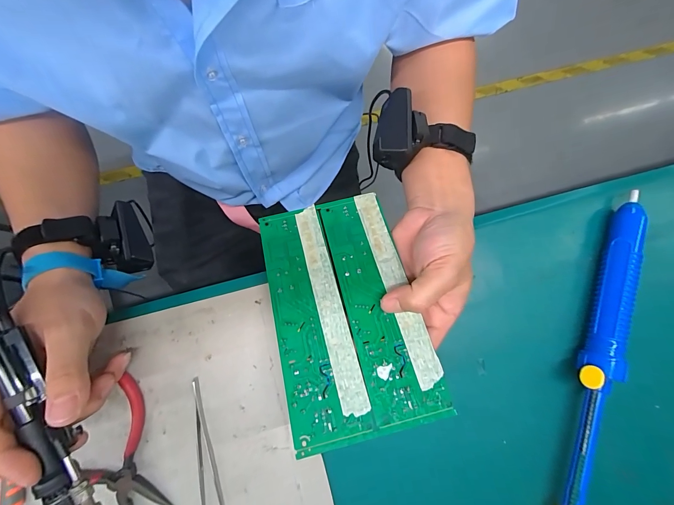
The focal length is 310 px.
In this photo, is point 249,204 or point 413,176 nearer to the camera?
point 413,176

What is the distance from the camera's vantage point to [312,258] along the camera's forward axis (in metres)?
0.273

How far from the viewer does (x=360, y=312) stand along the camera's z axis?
25.1 centimetres

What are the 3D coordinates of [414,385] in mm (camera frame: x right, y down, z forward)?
(56, 96, 226)

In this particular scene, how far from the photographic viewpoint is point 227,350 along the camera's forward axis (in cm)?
28.3

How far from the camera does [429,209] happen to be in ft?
0.887

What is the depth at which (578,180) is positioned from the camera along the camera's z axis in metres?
1.362

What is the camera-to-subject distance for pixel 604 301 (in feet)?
0.921

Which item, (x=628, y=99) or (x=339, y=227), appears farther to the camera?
(x=628, y=99)

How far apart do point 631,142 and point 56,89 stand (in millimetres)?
1886

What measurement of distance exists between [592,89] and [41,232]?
1.989 meters

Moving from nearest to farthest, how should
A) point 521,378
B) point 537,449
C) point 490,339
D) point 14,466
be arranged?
point 14,466 < point 537,449 < point 521,378 < point 490,339

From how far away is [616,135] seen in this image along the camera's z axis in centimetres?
138.3

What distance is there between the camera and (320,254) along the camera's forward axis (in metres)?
0.275

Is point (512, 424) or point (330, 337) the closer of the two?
point (330, 337)

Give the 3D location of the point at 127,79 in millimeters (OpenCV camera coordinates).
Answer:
(-168, -140, 251)

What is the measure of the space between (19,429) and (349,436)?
0.682 ft

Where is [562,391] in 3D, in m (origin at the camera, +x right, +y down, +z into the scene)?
(0.207, 0.127, 0.285)

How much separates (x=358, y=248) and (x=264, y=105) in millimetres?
180

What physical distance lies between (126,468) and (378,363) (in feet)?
0.748

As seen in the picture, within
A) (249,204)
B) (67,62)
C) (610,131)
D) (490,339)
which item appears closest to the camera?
(67,62)

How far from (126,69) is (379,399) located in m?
0.316

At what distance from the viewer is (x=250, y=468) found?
271mm
